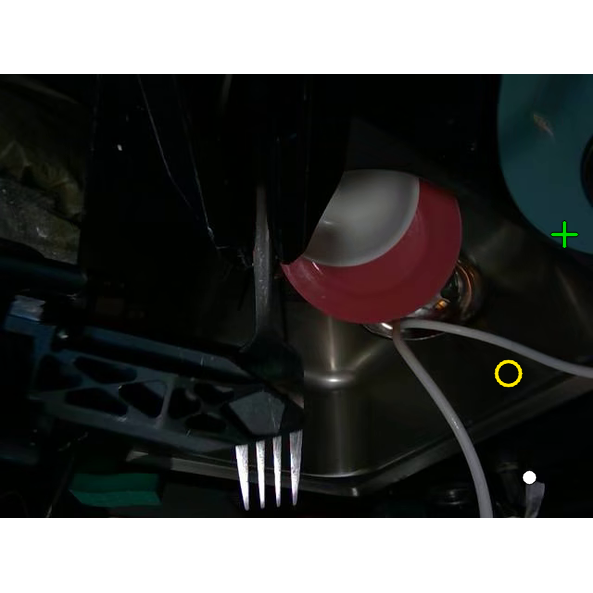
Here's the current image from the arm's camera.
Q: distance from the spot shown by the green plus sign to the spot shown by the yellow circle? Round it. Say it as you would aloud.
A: Twenty-six centimetres.
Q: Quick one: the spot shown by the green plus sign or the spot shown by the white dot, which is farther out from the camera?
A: The spot shown by the white dot.
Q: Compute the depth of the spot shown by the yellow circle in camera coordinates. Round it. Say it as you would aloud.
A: Forty-two centimetres.
